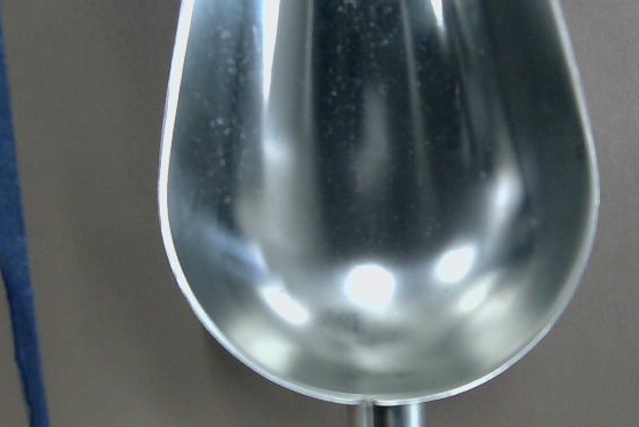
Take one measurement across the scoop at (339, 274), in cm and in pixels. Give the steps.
True span ~ 11.3 cm
Edges: (174, 274), (580, 274)
Span in the image = 580 - 174 = 406 px
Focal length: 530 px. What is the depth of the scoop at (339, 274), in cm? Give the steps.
Depth = focal length * true span / span in the image = 530 * 11.3 / 406 = 14.8 cm
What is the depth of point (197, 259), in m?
0.138
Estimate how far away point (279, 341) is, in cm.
13.8
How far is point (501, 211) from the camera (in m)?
0.154
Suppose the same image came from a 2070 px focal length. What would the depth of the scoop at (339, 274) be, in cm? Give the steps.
Depth = focal length * true span / span in the image = 2070 * 11.3 / 406 = 57.6 cm
